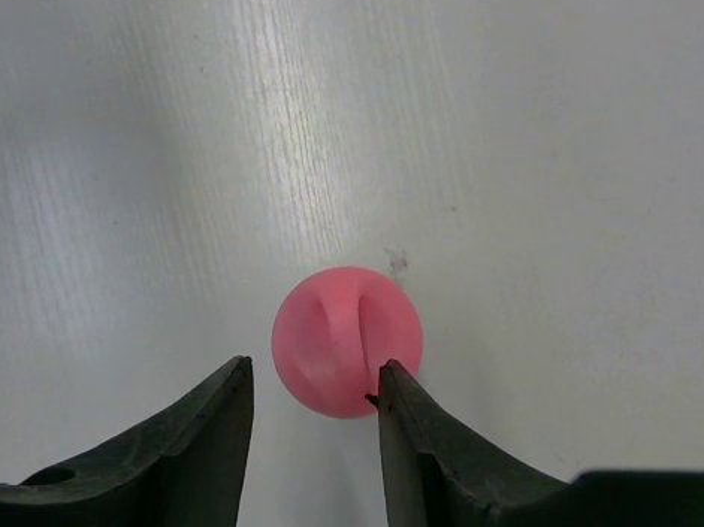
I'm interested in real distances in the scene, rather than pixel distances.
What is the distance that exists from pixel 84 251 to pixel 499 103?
8.31 inches

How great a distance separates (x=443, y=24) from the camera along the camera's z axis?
0.926ft

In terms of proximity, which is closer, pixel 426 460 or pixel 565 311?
pixel 426 460

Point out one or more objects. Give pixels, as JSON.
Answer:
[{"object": "round pink cap", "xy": [349, 339]}]

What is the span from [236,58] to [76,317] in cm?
14.7

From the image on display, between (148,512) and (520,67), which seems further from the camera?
(520,67)

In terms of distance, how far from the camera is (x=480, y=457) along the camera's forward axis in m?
0.083

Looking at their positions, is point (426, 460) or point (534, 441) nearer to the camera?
point (426, 460)

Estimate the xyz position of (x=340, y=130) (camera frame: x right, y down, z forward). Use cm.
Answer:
(-0.6, -6.3, 28.2)

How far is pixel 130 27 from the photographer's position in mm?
284

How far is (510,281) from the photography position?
27.9 centimetres

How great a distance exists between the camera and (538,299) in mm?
278

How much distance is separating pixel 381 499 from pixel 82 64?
0.836ft

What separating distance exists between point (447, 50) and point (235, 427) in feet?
0.723

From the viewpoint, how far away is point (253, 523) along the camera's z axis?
277 mm

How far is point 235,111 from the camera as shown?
28.2cm

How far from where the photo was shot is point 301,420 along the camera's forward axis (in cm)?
27.8

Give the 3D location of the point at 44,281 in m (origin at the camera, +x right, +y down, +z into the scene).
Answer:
(-0.151, 0.009, 0.281)
